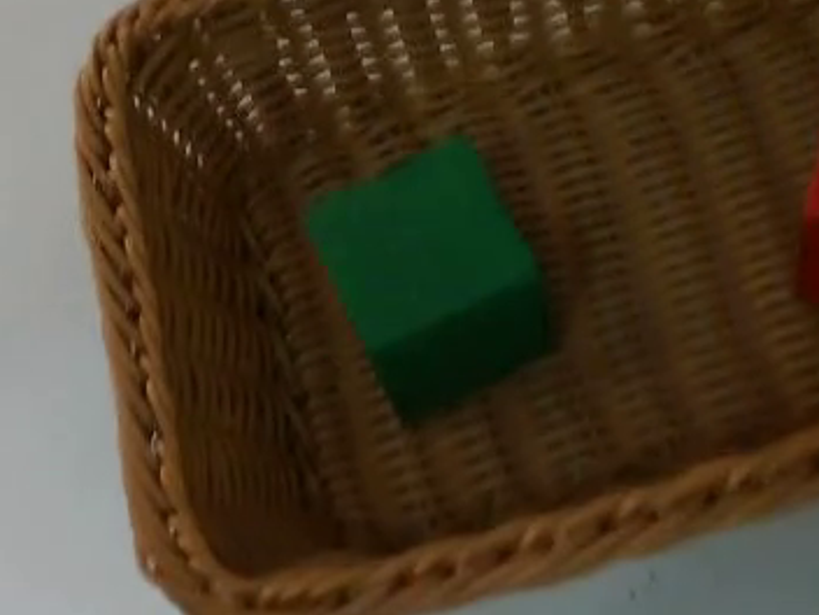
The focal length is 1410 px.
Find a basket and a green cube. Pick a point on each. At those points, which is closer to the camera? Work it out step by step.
Basket: pixel (636, 24), depth: about 42.8 cm
Green cube: pixel (433, 271), depth: about 35.6 cm
Comparison: 35.6 < 42.8
Closer: green cube
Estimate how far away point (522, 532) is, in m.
0.328
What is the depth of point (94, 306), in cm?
43.9
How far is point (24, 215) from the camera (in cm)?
45.4
